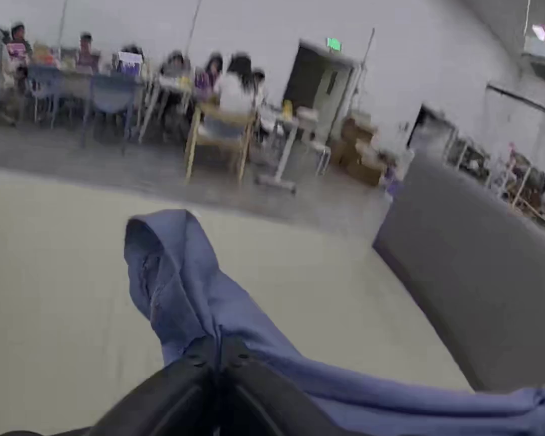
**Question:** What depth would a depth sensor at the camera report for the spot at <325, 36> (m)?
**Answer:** 5.13

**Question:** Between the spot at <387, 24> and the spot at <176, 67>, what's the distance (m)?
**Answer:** 4.99

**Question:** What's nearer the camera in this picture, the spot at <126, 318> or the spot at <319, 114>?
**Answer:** spot at <126, 318>

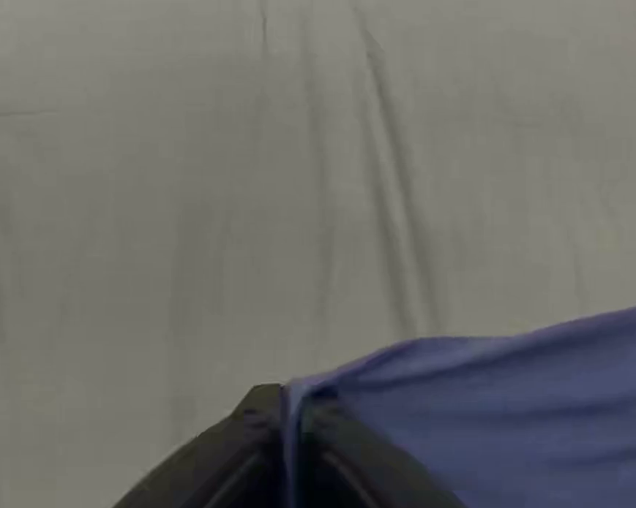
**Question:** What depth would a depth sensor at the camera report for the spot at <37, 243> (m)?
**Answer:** 0.20

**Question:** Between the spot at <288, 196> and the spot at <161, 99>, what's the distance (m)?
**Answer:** 0.12

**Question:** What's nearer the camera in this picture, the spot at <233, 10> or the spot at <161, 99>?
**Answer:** spot at <161, 99>

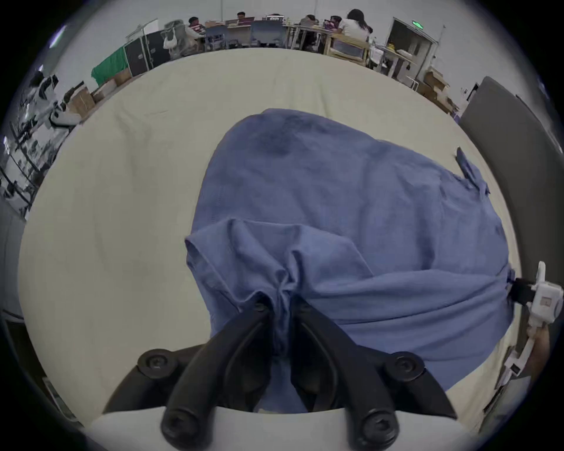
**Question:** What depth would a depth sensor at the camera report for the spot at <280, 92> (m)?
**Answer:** 0.20

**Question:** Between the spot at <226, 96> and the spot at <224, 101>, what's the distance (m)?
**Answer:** 0.02

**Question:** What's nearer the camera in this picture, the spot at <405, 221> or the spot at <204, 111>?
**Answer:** spot at <405, 221>

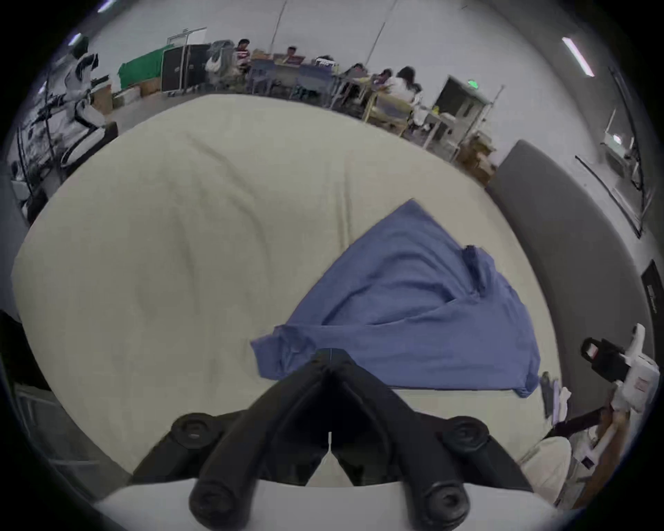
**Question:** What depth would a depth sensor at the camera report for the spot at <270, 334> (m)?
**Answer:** 0.20

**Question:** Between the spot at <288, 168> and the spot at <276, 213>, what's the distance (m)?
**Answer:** 0.16

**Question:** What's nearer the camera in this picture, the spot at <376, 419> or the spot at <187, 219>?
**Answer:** spot at <376, 419>

